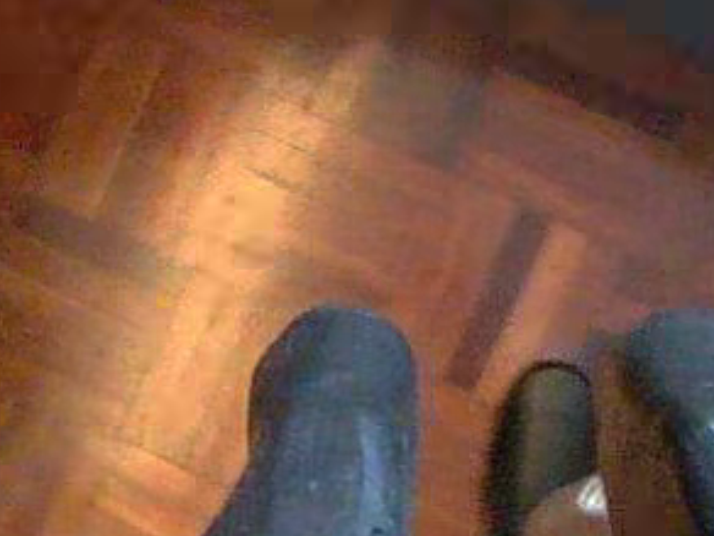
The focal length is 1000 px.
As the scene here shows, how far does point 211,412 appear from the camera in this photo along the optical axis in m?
0.677

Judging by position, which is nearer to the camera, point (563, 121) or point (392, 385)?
point (392, 385)

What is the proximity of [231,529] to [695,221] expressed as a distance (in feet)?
2.028

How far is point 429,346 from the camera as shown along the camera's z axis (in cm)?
65.8

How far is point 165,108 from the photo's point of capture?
69.0 centimetres

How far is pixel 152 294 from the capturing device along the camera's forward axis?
0.682 m

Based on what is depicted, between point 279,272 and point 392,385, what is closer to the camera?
point 392,385

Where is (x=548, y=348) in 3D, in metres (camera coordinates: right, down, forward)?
(0.129, 0.055, 0.651)

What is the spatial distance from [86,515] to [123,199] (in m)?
0.219

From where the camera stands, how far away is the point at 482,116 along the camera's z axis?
659 mm

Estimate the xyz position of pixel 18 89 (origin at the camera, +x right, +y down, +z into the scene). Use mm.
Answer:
(-233, -123, 703)

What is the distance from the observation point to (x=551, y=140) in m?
0.654

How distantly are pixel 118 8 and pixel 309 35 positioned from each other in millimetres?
134

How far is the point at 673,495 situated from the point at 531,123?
1.972 ft

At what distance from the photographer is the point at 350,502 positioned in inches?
2.64

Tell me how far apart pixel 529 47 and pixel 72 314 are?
361mm

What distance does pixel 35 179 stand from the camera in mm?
698

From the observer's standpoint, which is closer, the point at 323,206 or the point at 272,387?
the point at 272,387

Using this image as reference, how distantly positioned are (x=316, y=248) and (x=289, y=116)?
0.298 ft

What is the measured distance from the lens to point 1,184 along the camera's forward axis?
0.701 m

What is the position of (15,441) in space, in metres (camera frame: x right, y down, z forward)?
(-0.235, 0.121, 0.692)
